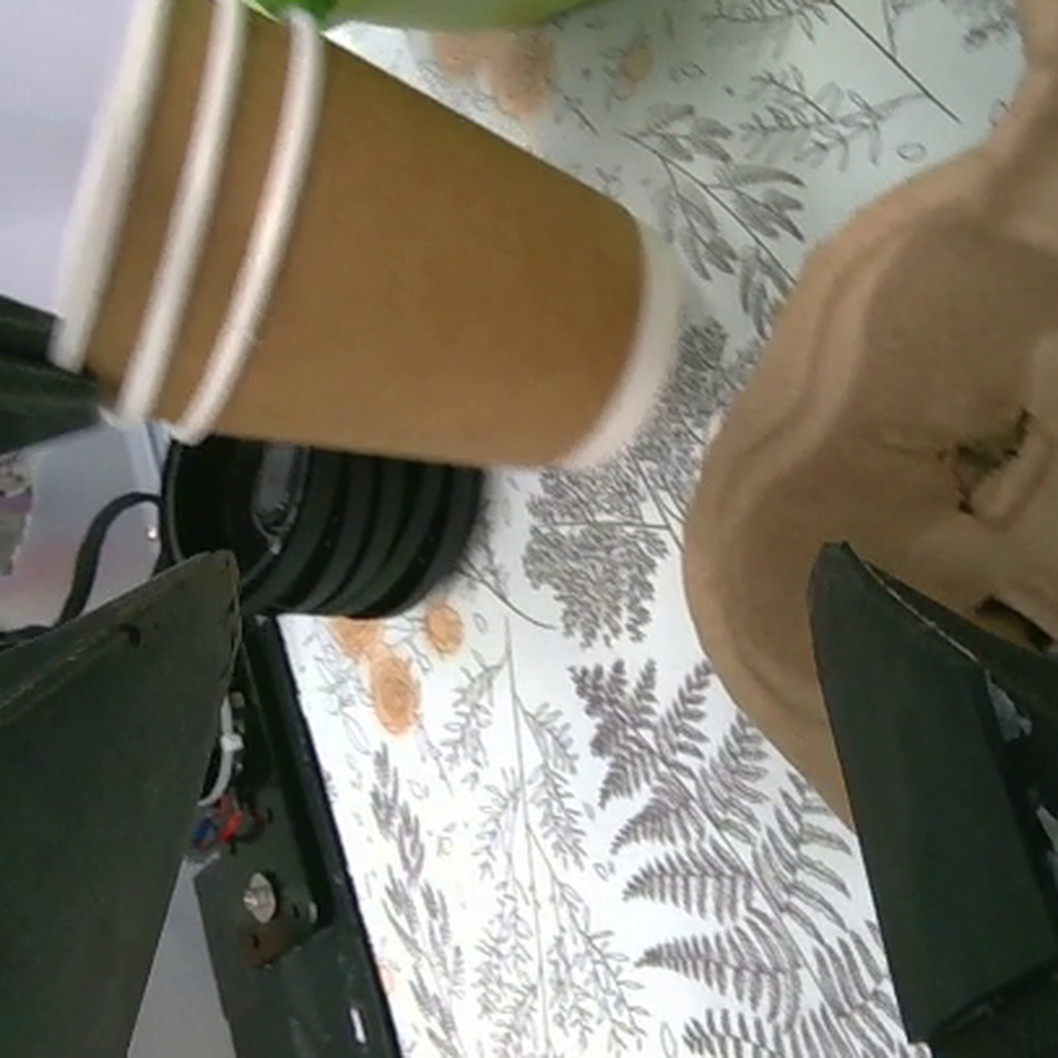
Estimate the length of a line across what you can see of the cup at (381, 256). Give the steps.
Physical size ≈ 6.9 cm
Opposite edges: (324, 446), (428, 100)
Apparent size = √((428 - 324)² + (446 - 100)²) = 361 px
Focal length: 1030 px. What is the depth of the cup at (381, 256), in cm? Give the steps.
Distance = focal length · physical size / apparent size = 1030 · 6.9 / 361 = 19.7 cm
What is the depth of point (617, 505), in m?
0.297
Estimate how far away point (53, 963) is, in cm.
9.2
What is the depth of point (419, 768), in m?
0.360
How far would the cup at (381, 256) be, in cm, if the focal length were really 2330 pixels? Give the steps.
Distance = focal length · physical size / apparent size = 2330 · 6.9 / 361 = 44.5 cm
